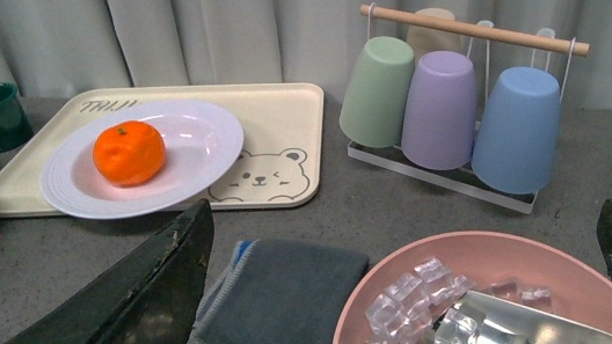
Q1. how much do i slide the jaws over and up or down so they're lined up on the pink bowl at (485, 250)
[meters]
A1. Right: 0.081 m; down: 0.179 m.

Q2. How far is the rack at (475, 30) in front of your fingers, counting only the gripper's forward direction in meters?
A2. ~0.384 m.

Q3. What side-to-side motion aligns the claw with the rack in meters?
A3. Right: 0.115 m.

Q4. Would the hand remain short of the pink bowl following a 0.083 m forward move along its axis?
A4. Yep.

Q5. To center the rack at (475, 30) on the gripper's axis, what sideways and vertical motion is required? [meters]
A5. Right: 0.115 m; down: 0.103 m.

